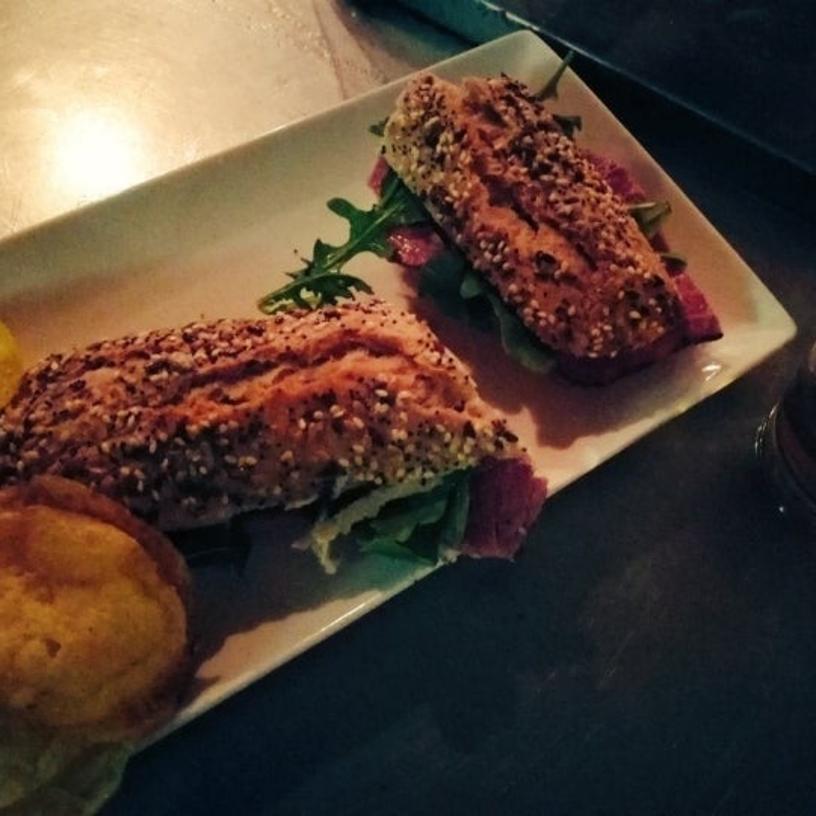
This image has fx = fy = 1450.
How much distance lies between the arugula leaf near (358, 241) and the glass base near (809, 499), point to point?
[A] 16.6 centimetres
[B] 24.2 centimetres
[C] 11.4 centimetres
A
